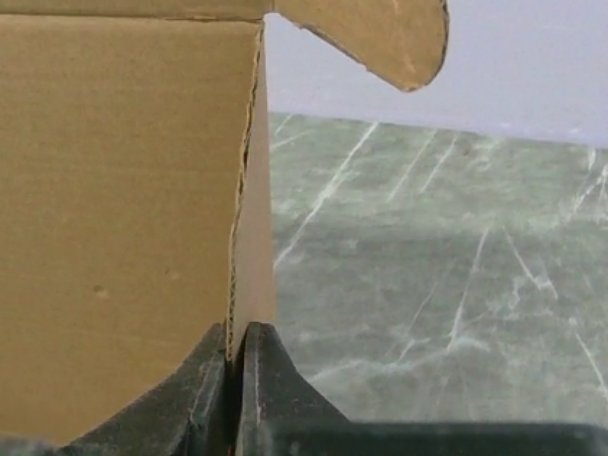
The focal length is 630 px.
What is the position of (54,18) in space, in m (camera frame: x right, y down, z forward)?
(-0.060, -0.050, 0.149)

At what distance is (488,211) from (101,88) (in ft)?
1.088

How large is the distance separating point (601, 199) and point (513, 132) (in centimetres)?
8.6

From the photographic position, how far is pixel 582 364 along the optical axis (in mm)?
352

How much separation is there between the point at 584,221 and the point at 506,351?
4.91 inches

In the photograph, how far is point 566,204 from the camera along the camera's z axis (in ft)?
1.439

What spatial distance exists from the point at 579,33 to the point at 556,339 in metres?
0.208

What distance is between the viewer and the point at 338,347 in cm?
36.0

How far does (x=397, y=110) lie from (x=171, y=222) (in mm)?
360

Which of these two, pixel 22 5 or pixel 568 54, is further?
pixel 568 54

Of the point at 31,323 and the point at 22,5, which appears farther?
the point at 31,323

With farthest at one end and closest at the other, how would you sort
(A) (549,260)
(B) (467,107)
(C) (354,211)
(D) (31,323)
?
1. (B) (467,107)
2. (C) (354,211)
3. (A) (549,260)
4. (D) (31,323)

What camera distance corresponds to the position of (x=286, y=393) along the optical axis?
0.314ft

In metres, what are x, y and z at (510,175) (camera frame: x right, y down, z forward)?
(0.147, -0.037, 0.460)

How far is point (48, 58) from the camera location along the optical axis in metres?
0.152

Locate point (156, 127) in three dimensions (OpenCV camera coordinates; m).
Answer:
(-0.038, -0.025, 0.158)

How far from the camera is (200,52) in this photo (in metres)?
0.149

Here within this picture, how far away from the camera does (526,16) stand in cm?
43.2

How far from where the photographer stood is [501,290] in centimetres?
38.8

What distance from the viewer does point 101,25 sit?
0.148 metres

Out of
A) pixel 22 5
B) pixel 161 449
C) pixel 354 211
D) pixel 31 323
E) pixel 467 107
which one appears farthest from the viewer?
pixel 467 107

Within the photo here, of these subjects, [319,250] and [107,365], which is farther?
[319,250]

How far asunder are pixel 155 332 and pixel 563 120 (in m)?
0.390
